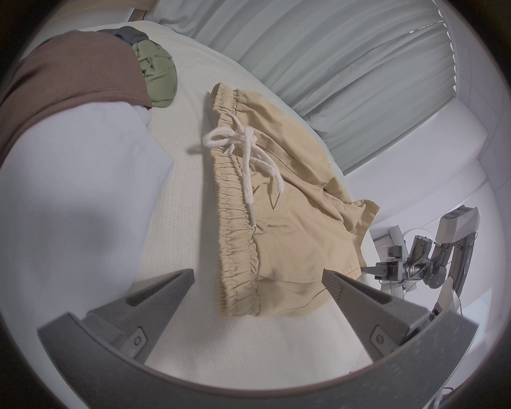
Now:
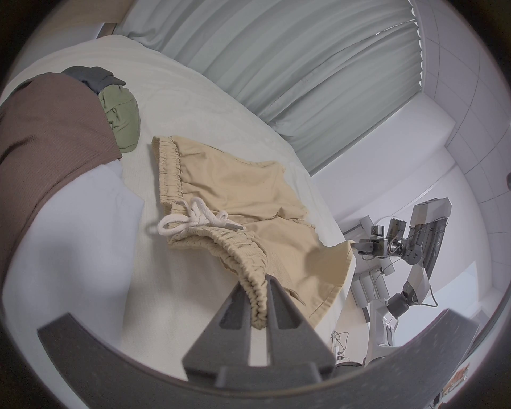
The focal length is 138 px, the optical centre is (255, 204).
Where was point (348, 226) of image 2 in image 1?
[376, 234]
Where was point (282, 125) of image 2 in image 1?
[317, 120]
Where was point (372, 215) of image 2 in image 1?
[401, 226]
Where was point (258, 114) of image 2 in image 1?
[293, 107]
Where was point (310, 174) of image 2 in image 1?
[344, 174]
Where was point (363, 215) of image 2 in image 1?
[392, 224]
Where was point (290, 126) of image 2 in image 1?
[325, 121]
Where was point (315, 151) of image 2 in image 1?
[349, 151]
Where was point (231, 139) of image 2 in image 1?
hidden
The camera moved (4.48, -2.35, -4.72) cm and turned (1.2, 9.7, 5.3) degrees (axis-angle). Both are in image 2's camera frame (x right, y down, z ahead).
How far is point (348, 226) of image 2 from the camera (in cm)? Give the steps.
Same point in image 1: (376, 234)
Lens distortion: too large to triangulate
Depth ~ 216.7 cm
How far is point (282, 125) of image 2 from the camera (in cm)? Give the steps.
Same point in image 1: (317, 120)
Lens distortion: too large to triangulate
Depth ~ 130.3 cm
